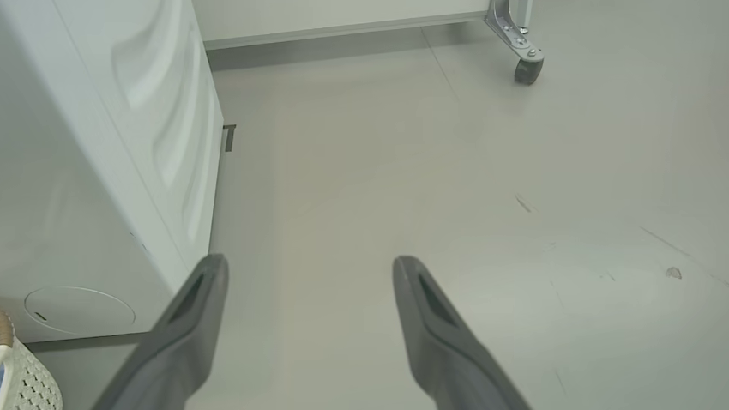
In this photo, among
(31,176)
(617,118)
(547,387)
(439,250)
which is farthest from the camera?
(617,118)

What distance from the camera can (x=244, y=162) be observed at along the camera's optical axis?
698 mm

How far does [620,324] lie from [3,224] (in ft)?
2.038

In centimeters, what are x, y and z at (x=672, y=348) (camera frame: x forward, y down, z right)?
(49.1, 15.4, 32.6)

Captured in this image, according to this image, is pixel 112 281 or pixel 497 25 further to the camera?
pixel 497 25

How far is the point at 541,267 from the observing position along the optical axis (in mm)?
563

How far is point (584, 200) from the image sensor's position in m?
0.648

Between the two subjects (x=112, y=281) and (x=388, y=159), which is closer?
(x=112, y=281)

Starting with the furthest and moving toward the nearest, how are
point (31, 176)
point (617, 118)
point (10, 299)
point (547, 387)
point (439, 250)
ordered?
point (617, 118)
point (439, 250)
point (547, 387)
point (10, 299)
point (31, 176)

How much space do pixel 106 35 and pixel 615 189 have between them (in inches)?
26.37

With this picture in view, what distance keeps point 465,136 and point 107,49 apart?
57.3 cm

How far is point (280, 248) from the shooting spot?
1.874ft

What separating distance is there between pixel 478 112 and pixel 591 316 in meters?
0.410

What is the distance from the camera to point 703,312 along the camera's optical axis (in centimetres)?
52.5

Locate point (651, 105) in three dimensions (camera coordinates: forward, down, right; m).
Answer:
(0.818, -0.171, 0.492)

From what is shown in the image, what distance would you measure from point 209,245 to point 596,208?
541 millimetres

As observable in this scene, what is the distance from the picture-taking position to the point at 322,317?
0.499 m

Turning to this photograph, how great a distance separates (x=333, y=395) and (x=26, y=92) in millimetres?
383

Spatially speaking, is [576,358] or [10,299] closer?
[10,299]

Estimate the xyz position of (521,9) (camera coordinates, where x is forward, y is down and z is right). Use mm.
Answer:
(934, -397, 313)

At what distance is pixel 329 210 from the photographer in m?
0.624

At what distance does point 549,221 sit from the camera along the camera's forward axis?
618 millimetres

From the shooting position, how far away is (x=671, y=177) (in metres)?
0.686
